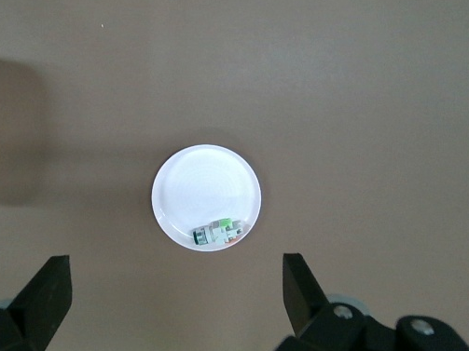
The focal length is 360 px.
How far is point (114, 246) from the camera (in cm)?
64.2
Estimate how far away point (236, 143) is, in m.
0.617
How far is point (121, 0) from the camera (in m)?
0.604
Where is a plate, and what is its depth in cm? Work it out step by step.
Position in the image: (205, 184)
Edge pixels: (152, 197), (260, 197)
Apparent size = 260 - 152 = 108 px
Actual size ~ 18.5 cm
Distance from the camera = focal length * actual size / apparent size = 360 * 18.5 / 108 = 61.7 cm
